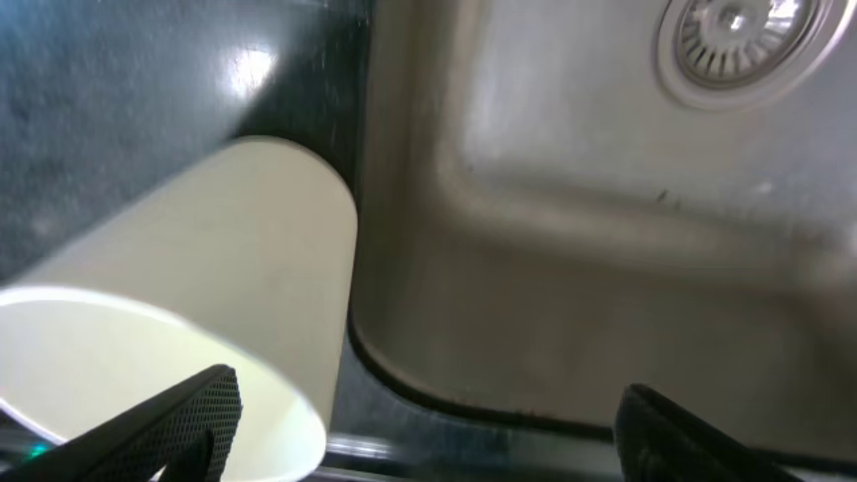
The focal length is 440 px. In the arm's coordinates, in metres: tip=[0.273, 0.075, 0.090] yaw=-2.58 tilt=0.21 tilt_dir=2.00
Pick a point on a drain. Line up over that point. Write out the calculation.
Drain: pixel (742, 47)
Spot straight below the gripper: (446, 51)
Error right in the image ≈ 0.197 m
Error up in the image ≈ 0.006 m
Image right, in the arm's axes = (cos(yaw), sin(yaw)) = (cos(-2.58), sin(-2.58)) = (-0.846, -0.533)
Image up, in the arm's axes = (-sin(yaw), cos(yaw)) = (0.533, -0.846)
Move = error right × image right + error up × image up = 0.197 × (-0.846, -0.533) + 0.006 × (0.533, -0.846) = (-0.163, -0.110) m
Goal = tip + move = (0.273, 0.075) + (-0.163, -0.110) = (0.110, -0.035) m
Distance to move = √((-0.163)² + (-0.110)²) = 0.197 m
Already lined up (within 0.02 m)? 0.197 ≥ 0.02, so no
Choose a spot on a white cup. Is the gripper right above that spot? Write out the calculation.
White cup: pixel (204, 283)
Spot straight below the gripper: (446, 51)
Error right in the image ≈ -0.045 m
Error up in the image ≈ 0.027 m, ignoring height (the point only appears below the landing spot because of the viewpoint)
Image right, in the arm's axes = (cos(yaw), sin(yaw)) = (cos(-2.58), sin(-2.58)) = (-0.846, -0.533)
Image up, in the arm's axes = (-sin(yaw), cos(yaw)) = (0.533, -0.846)
Move = error right × image right + error up × image up = -0.045 × (-0.846, -0.533) + 0.027 × (0.533, -0.846) = (0.052, 0.001) m
Goal = tip + move = (0.273, 0.075) + (0.052, 0.001) = (0.325, 0.076) m
Distance to move = √(0.052² + 0.001²) = 0.052 m
Lined up (within 0.02 m)? 0.052 ≥ 0.02, so no
